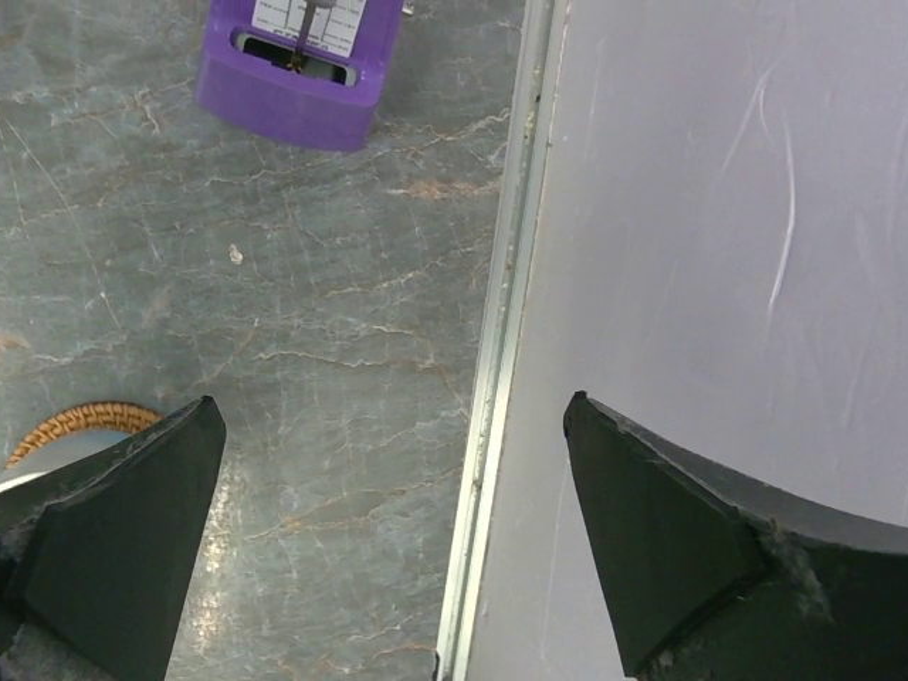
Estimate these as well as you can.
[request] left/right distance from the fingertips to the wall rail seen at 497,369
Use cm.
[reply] 6.2 cm right
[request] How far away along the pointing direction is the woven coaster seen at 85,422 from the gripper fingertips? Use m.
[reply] About 0.087 m
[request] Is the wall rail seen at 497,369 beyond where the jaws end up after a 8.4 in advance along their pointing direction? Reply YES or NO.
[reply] NO
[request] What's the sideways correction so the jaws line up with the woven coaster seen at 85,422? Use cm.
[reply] 16.2 cm left
